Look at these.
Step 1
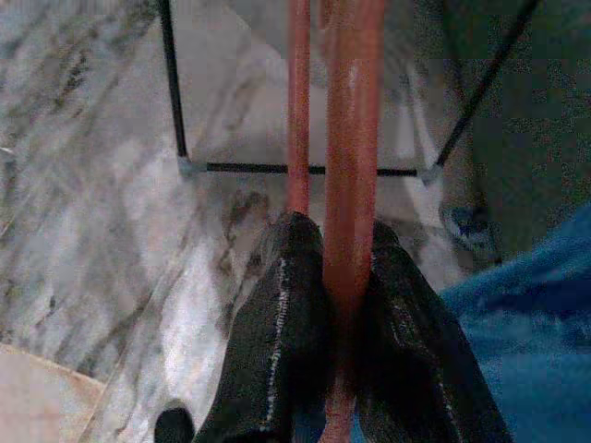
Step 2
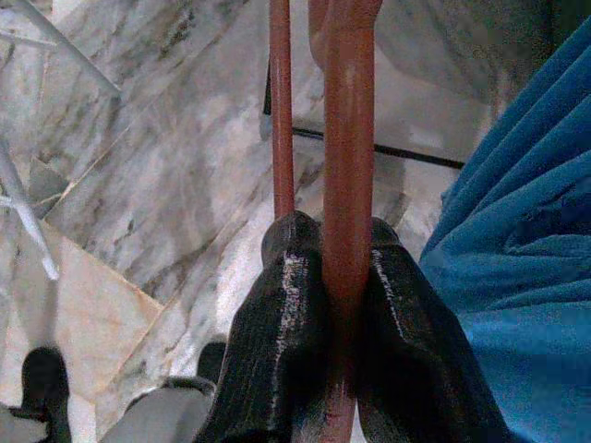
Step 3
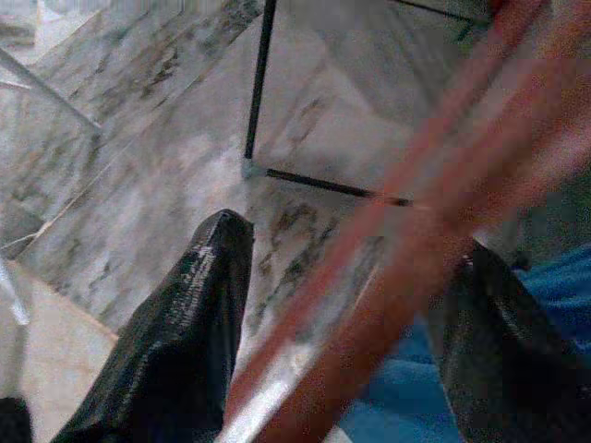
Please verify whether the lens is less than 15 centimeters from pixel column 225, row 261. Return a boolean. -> True
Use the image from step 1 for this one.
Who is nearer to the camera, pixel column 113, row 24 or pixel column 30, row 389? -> Pixel column 30, row 389
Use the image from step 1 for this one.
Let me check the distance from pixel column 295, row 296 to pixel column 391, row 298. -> Around 1.6 centimeters
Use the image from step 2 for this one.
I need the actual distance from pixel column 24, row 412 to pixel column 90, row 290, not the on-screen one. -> Around 20.9 centimeters
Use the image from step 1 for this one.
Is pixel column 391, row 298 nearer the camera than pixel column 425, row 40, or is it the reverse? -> Pixel column 391, row 298
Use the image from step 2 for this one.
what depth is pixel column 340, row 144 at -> Around 6.2 centimeters
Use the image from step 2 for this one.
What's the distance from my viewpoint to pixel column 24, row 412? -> Around 60.1 centimeters
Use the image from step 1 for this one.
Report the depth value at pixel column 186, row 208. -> Around 77.5 centimeters
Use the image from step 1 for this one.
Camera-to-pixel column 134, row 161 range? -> Around 78.5 centimeters
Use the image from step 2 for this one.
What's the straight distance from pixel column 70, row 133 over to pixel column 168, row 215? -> Around 27.3 centimeters
